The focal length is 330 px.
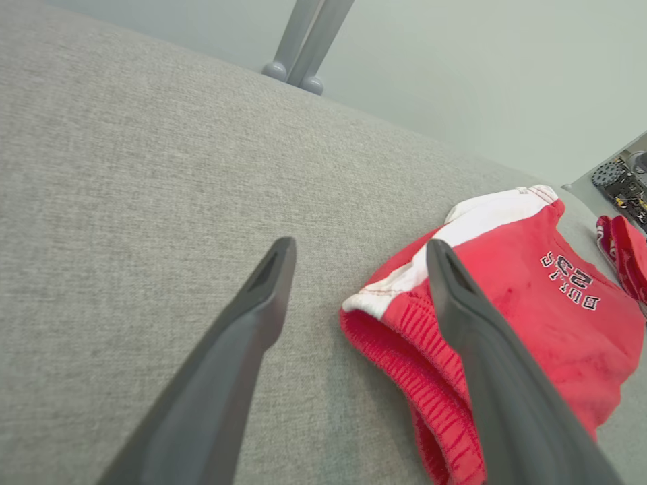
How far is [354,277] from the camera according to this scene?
0.182m

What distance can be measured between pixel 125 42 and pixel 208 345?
0.765ft

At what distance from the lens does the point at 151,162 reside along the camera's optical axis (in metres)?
0.165

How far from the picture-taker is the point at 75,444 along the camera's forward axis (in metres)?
0.101

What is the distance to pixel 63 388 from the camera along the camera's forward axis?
106 millimetres

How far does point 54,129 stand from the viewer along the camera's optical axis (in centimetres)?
15.1

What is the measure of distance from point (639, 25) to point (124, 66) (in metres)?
0.895

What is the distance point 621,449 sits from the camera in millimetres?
213

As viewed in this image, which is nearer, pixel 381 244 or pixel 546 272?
pixel 381 244

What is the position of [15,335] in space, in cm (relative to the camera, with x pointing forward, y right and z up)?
(10.8, -9.8, -3.0)

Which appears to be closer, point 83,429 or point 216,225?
point 83,429

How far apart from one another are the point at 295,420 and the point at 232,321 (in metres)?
0.077

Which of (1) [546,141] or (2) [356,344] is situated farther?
(1) [546,141]

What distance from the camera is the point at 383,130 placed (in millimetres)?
317

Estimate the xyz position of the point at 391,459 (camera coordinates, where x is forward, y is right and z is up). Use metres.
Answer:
(0.138, 0.029, -0.093)

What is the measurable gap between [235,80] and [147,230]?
0.495ft

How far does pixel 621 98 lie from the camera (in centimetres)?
72.0
